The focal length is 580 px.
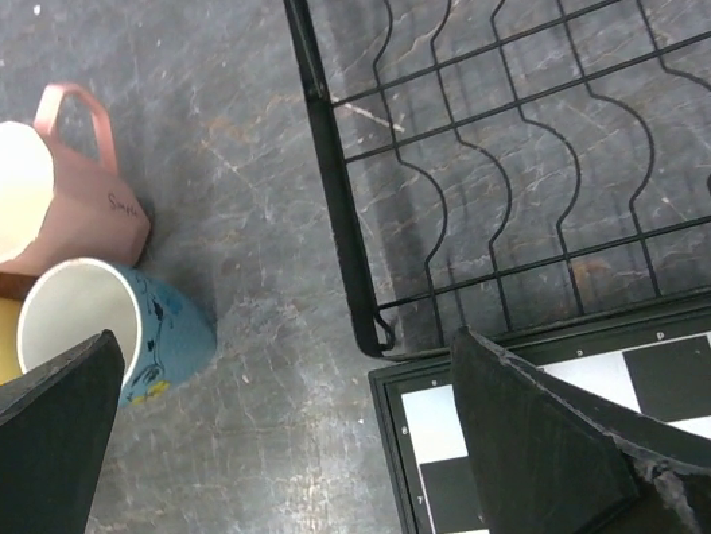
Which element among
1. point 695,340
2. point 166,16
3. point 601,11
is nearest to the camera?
point 695,340

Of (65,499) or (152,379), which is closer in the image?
(65,499)

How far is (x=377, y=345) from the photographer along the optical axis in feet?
1.052

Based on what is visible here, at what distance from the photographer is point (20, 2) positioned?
0.477 metres

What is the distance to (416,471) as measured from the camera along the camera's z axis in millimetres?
301

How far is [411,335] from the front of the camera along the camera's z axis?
33.4 cm

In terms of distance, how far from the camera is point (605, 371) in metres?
0.287

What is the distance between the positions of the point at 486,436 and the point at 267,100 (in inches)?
12.79

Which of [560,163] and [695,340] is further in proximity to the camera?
[560,163]

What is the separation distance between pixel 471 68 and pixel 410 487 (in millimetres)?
233

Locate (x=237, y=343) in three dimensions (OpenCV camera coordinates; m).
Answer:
(-0.078, 0.050, 0.377)

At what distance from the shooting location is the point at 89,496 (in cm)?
11.9

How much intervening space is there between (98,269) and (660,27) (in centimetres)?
31.8

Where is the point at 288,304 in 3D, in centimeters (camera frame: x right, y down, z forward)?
(-4.3, 2.4, 37.2)

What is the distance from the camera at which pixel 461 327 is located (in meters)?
0.325

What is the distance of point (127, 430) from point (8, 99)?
0.299 metres

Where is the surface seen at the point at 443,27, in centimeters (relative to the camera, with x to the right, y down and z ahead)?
(5.1, -14.1, 35.3)

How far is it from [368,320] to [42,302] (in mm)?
180

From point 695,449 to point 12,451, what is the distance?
0.098 meters

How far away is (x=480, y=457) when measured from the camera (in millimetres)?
129

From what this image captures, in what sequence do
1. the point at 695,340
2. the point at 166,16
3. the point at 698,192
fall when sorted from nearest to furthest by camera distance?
the point at 695,340 → the point at 698,192 → the point at 166,16

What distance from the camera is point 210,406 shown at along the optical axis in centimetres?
37.4

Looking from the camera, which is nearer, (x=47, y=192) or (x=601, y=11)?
(x=47, y=192)
